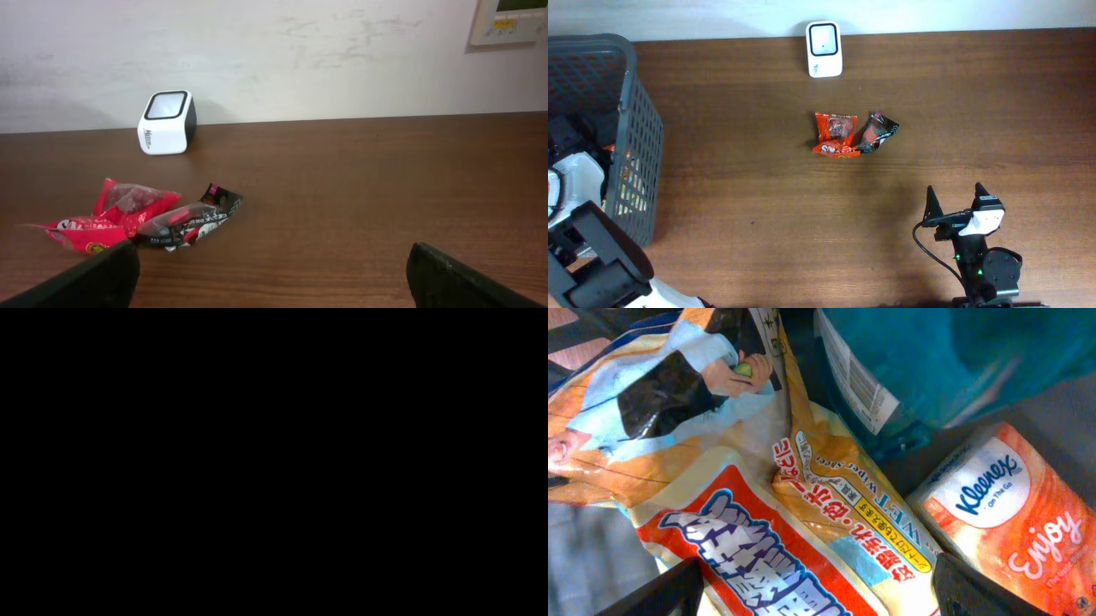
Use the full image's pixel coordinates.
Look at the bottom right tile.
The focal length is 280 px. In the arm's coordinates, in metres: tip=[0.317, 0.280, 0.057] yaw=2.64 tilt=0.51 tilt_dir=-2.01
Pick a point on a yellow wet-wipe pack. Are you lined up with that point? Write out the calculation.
Yellow wet-wipe pack: at (847, 539)
Spot straight below the gripper: (820, 560)
Gap right in the image ≈ 0.010 m
Gap up in the image ≈ 0.008 m
Image right, in the arm's axes = (cos(yaw), sin(yaw)) = (cos(2.64), sin(2.64)) = (-0.877, 0.481)
Image up, in the arm's axes = (-sin(yaw), cos(yaw)) = (-0.481, -0.877)
Move = gap right · image right + gap up · image up = 0.010 · (-0.877, 0.481) + 0.008 · (-0.481, -0.877) = (-0.013, -0.002) m
Target = tip + move = (0.317, 0.280) + (-0.013, -0.002) = (0.304, 0.278) m
Distance to move = √((-0.013)² + (-0.002)²) = 0.013 m
Lined up (within 0.02 m)? 0.013 < 0.02, so yes
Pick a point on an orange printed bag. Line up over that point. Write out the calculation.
Orange printed bag: at (660, 394)
Spot straight below the gripper: (820, 560)
Gap right in the image ≈ -0.038 m
Gap up in the image ≈ 0.049 m
Image right, in the arm's axes = (cos(yaw), sin(yaw)) = (cos(2.64), sin(2.64)) = (-0.877, 0.481)
Image up, in the arm's axes = (-sin(yaw), cos(yaw)) = (-0.481, -0.877)
Move = gap right · image right + gap up · image up = -0.038 · (-0.877, 0.481) + 0.049 · (-0.481, -0.877) = (0.010, -0.061) m
Target = tip + move = (0.317, 0.280) + (0.010, -0.061) = (0.327, 0.219) m
Distance to move = √(0.010² + (-0.061)²) = 0.062 m
Lined up to begin with (within 0.02 m)? 0.062 ≥ 0.02, so no
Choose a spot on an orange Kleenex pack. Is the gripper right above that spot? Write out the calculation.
Orange Kleenex pack: at (1011, 513)
Spot straight below the gripper: (820, 560)
Gap right in the image ≈ 0.070 m
Gap up in the image ≈ 0.016 m
Image right, in the arm's axes = (cos(yaw), sin(yaw)) = (cos(2.64), sin(2.64)) = (-0.877, 0.481)
Image up, in the arm's axes = (-sin(yaw), cos(yaw)) = (-0.481, -0.877)
Move = gap right · image right + gap up · image up = 0.070 · (-0.877, 0.481) + 0.016 · (-0.481, -0.877) = (-0.069, 0.020) m
Target = tip + move = (0.317, 0.280) + (-0.069, 0.020) = (0.248, 0.300) m
Distance to move = √((-0.069)² + 0.020²) = 0.072 m
Lined up (within 0.02 m)? 0.072 ≥ 0.02, so no
